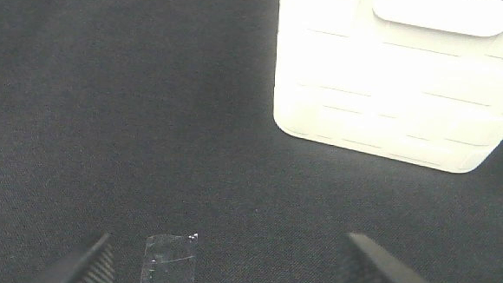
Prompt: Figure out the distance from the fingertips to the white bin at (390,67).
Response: The fingertips are 0.279 metres from the white bin at (390,67).

